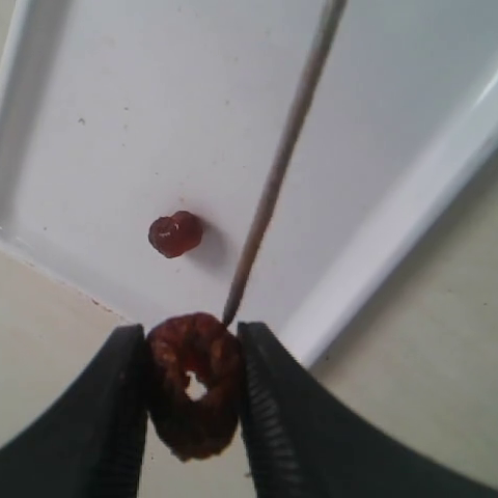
Do you think the wrinkled reddish-brown date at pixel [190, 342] is too wide for the gripper fingers if they open to 40 mm? Answer in JSON.
Answer: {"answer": false}
To reach the wrinkled reddish-brown date, which is stationary, would the tray at pixel [137, 111] move closer to the camera or farther from the camera? Answer in JSON.
Answer: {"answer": "closer"}
The wrinkled reddish-brown date doesn't move. Which direction in the frame, up or down, does the tray at pixel [137, 111] have to travel to reach it? Answer in JSON.
Answer: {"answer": "down"}
